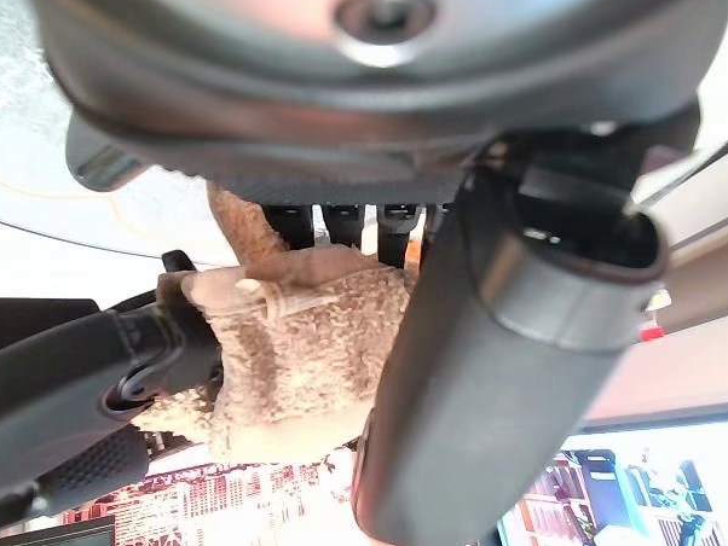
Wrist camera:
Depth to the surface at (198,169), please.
approximately 0.071 m
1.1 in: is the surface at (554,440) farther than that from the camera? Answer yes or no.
yes
